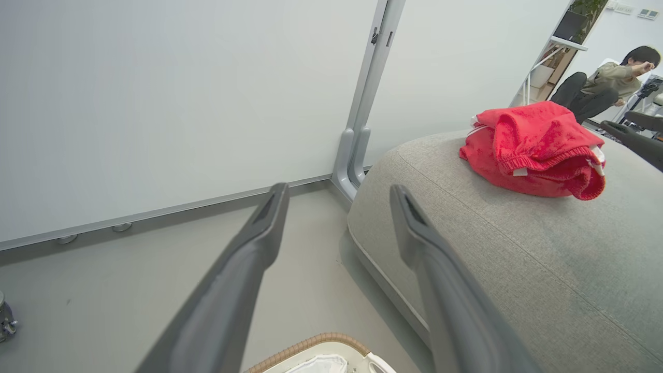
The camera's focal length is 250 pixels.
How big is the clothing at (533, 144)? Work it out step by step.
True span ≈ 13.9 cm
Endpoints: (529, 193), (537, 103)
Span in the image = √((537 − 529)² + (193 − 103)²) = 90 px
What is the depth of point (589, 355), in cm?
26.3
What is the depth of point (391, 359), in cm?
48.2
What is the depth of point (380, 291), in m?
0.60
